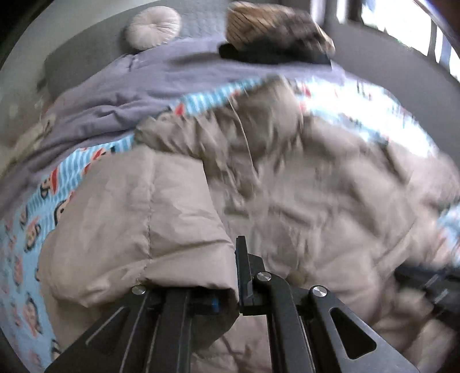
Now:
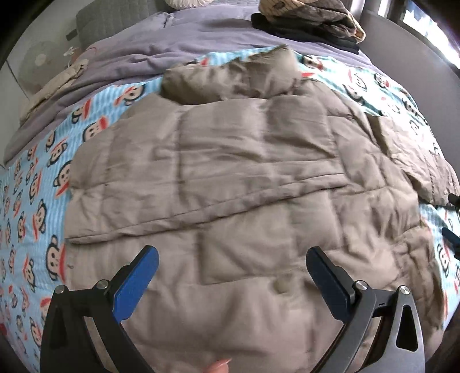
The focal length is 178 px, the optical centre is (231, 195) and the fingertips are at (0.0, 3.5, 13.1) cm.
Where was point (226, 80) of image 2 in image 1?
[218, 137]
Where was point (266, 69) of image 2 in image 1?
[266, 114]
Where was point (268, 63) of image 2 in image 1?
[266, 107]
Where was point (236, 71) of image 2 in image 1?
[227, 122]
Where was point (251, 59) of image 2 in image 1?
[238, 102]
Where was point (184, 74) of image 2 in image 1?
[159, 136]
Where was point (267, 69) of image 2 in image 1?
[266, 115]
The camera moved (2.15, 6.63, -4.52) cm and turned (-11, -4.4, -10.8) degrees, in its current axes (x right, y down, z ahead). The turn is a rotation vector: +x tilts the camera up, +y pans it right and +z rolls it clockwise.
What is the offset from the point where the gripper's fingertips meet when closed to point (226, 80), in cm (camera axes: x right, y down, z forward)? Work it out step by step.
Match in image 1: (218, 137)
Lens distortion: large, but it has little effect on this depth
Corrected for the turn = (218, 137) rotated by (11, 4.4, 10.8) degrees = (247, 96)
Parallax in x = 247 − 226 = 21 px
Pixels from centre = 247 − 231 = 16 px
Depth = (focal length × move right − pixels from centre × move ahead) ÷ parallax = (178 × 2.15 − 16 × (-4.52)) ÷ 21 = (382.7 − (-72.32)) ÷ 21 = 455.02 ÷ 21 = 21.7 cm
Right of the camera ≈ -0.8 cm
Down from the camera ≈ -16.6 cm
From the fingertips = (right, down, depth) − fingertips = (-0.8, -16.6, 21.7) − (0.0, 3.5, 13.1) = (-0.8, -20.1, 8.6) cm
Between the fingers? no
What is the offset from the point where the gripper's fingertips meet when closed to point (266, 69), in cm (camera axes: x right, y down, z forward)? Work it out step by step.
Match in image 1: (266, 114)
Lens distortion: too large to triangulate
Estimated depth ≈ 20.6 cm
Right of the camera ≈ 5.1 cm
Down from the camera ≈ -18.4 cm
From the fingertips = (right, down, depth) − fingertips = (5.1, -18.4, 20.6) − (0.0, 3.5, 13.1) = (5.1, -21.9, 7.5) cm
Between the fingers? no
